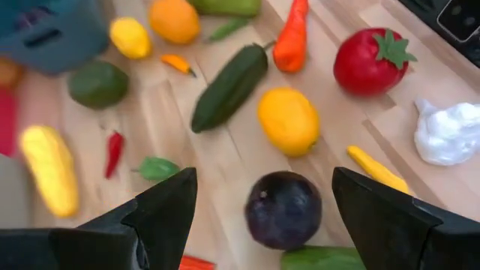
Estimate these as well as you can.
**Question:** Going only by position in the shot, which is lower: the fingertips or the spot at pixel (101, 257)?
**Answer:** In the shot, the spot at pixel (101, 257) appears lower than the fingertips.

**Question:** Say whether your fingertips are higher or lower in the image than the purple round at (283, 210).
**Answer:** The fingertips are higher in the image.

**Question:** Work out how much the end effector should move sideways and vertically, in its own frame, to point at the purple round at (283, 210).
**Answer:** Move the gripper 19 mm to the right and 52 mm down.

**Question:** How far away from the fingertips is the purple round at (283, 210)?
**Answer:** I'd put it at 72 mm.

